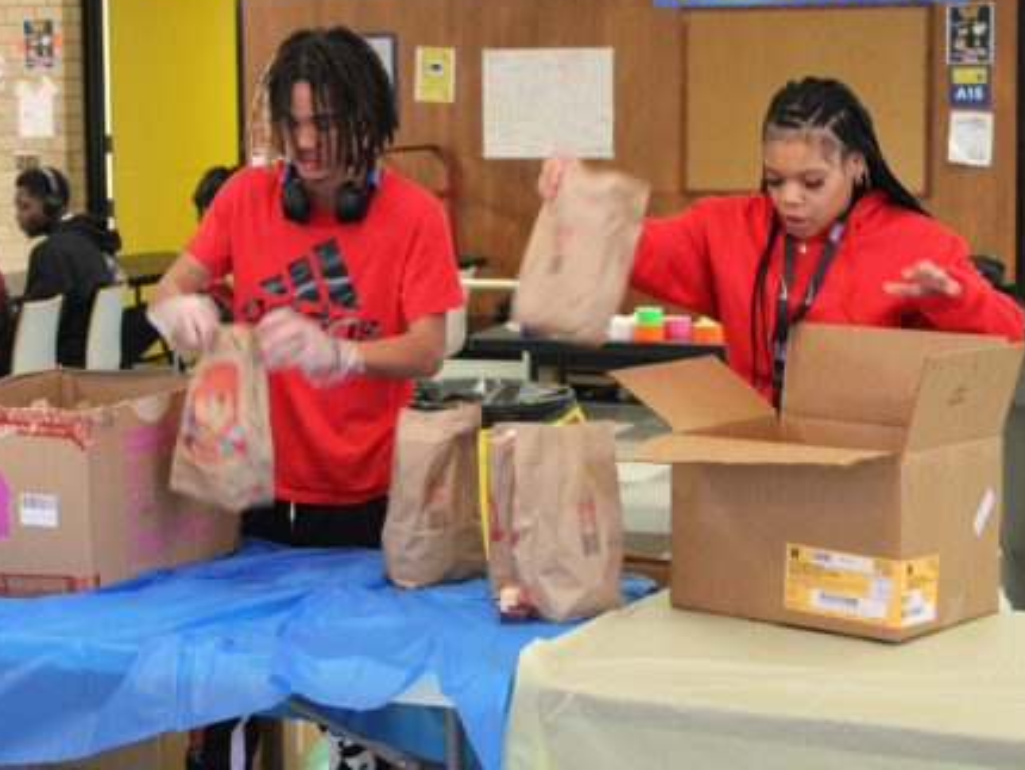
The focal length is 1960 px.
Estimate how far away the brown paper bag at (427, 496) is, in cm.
301.0
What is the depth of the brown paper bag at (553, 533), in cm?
282.4
